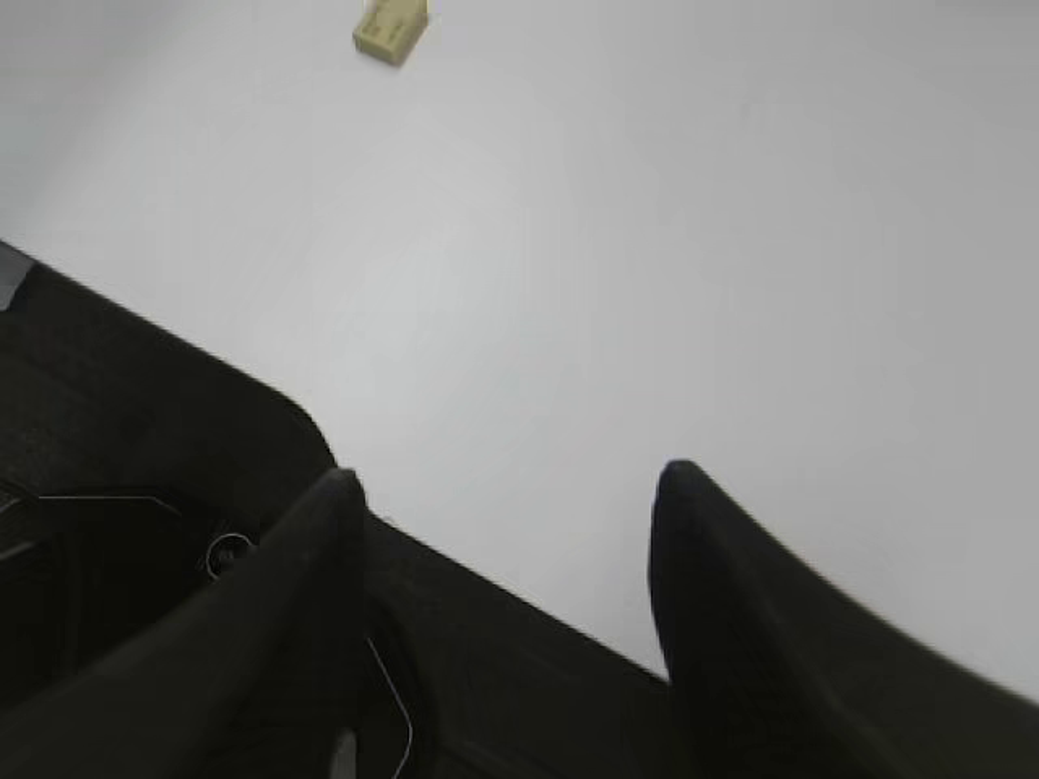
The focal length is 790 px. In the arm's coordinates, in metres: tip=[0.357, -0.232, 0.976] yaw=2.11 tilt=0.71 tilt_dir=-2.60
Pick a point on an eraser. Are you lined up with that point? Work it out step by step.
Eraser: pixel (392, 25)
Going straight down, the gripper lands at: (506, 565)
Error right in the image ≈ -0.050 m
Error up in the image ≈ 0.235 m
Image right, in the arm's axes = (cos(yaw), sin(yaw)) = (cos(2.11), sin(2.11)) = (-0.513, 0.858)
Image up, in the arm's axes = (-sin(yaw), cos(yaw)) = (-0.858, -0.513)
Move = error right · image right + error up · image up = -0.050 · (-0.513, 0.858) + 0.235 · (-0.858, -0.513) = (-0.176, -0.163) m
Target = tip + move = (0.357, -0.232) + (-0.176, -0.163) = (0.181, -0.395) m
Length of the move = √((-0.176)² + (-0.163)²) = 0.240 m
Lined up (within 0.02 m)? 0.240 ≥ 0.02, so no
